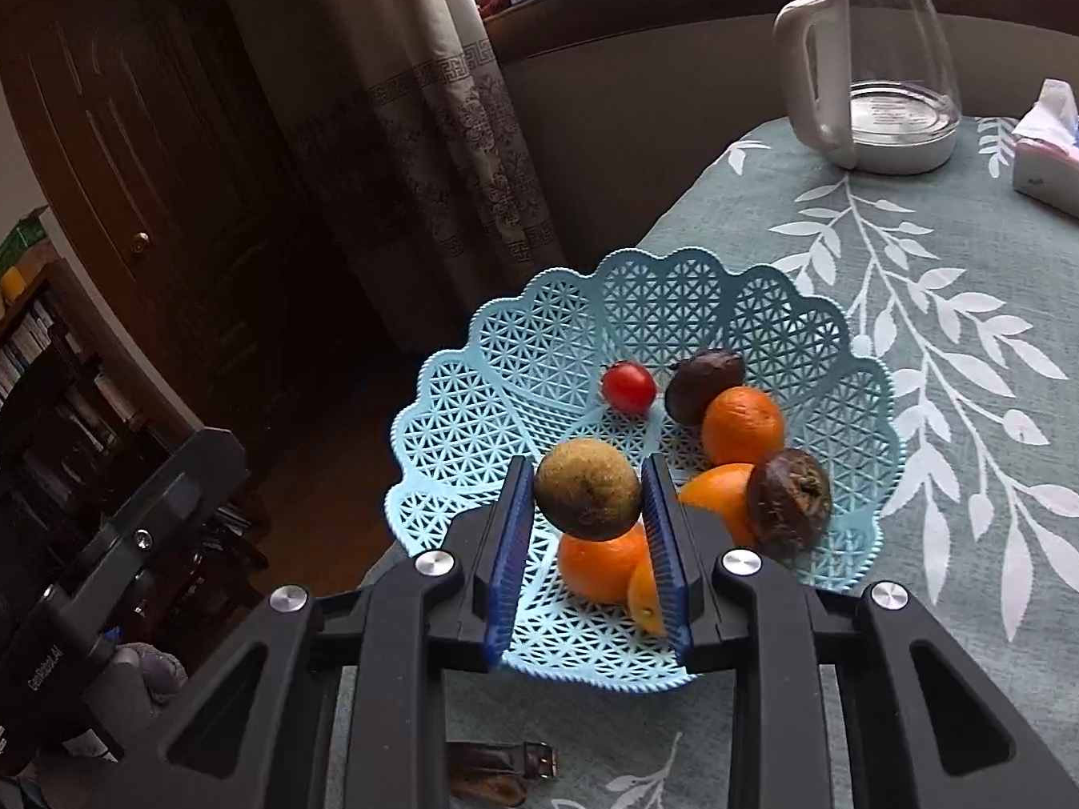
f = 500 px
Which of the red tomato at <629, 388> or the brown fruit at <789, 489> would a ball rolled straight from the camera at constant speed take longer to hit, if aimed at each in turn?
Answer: The red tomato
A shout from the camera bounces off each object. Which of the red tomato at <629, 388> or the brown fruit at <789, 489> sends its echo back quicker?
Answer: The brown fruit
